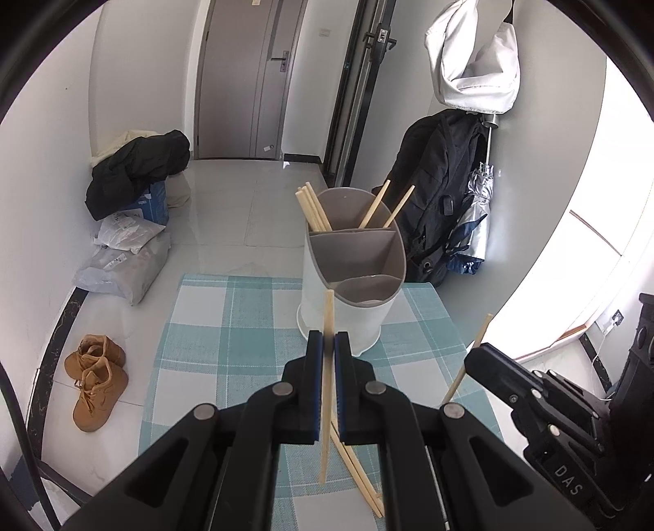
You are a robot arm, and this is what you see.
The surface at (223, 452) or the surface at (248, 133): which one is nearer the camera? That would be the surface at (223, 452).
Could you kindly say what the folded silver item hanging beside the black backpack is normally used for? Keeping off rain or sun
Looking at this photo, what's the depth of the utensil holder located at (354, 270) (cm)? The depth is 29.7cm.
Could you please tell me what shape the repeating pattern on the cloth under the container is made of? Squares and rectangles
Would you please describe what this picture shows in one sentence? A black two-fingered gripper holds a wooden chopstick near a divided white and grey container with other chopsticks, on a teal and white checked cloth in a room with shoes, bags and a door.
